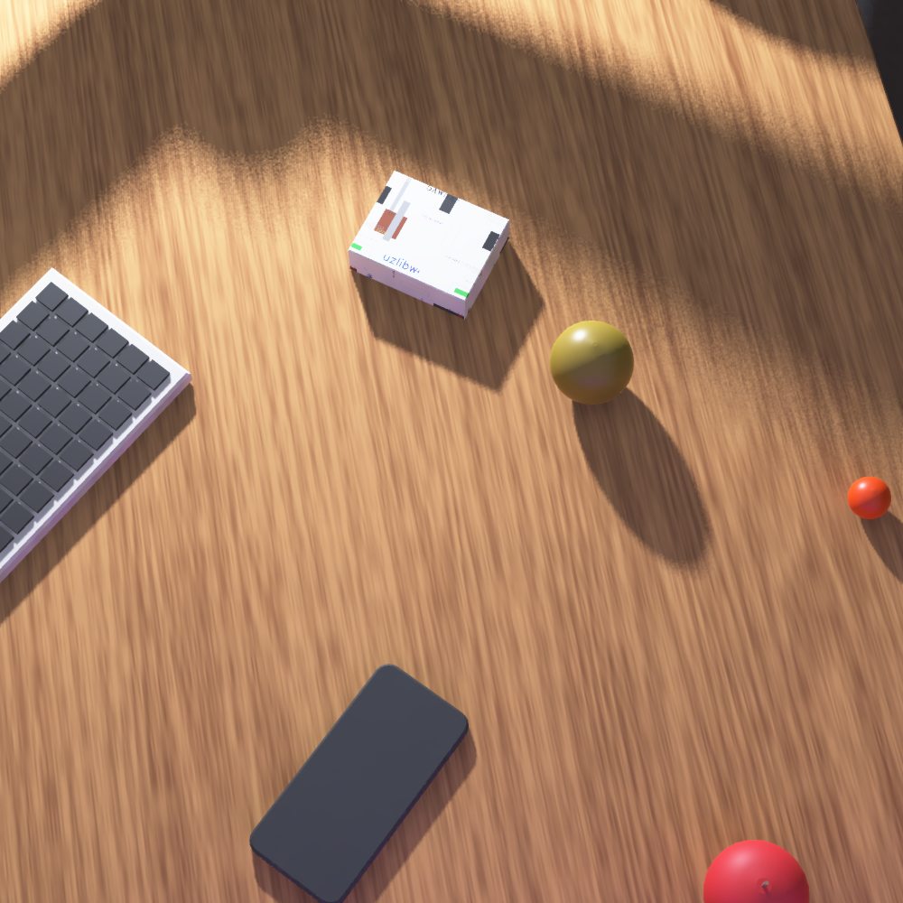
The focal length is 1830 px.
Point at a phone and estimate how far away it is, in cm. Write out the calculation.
Pixel: (358, 785)
Opposite edges: (288, 879), (430, 689)
Apparent span = sqrt((430 - 288)^2 + (879 - 689)^2) = 237 px
Real span: about 14.7 cm
Distance = focal length * real span / apparent span = 1830 * 14.7 / 237 = 113.5 cm
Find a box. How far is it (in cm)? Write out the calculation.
Pixel: (429, 245)
Opposite edges: (368, 217), (490, 271)
Apparent span = sqrt((490 - 368)^2 + (271 - 217)^2) = 133 px
Real span: about 9.3 cm
Distance = focal length * real span / apparent span = 1830 * 9.3 / 133 = 128.0 cm
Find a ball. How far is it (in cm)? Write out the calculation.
Pixel: (591, 362)
Opposite edges: (550, 362), (633, 362)
Apparent span = 633 - 550 = 83 px
Real span: about 5.5 cm
Distance = focal length * real span / apparent span = 1830 * 5.5 / 83 = 121.3 cm
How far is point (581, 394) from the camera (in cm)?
121.6
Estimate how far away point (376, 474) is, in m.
1.232
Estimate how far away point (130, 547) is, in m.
1.212
